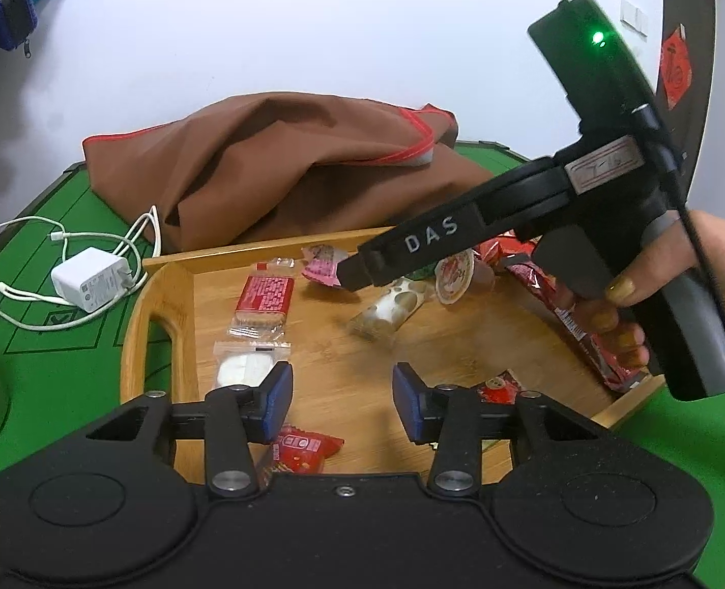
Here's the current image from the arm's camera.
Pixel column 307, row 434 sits 6.7 inches from the camera.
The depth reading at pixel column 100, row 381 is 8.1 inches.
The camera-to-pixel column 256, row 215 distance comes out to 11.7 inches.
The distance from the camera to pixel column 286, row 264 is 11.7 inches.
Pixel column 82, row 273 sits 9.7 inches from the camera.
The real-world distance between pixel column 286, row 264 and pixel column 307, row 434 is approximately 6.3 inches.
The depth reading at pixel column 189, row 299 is 10.4 inches.
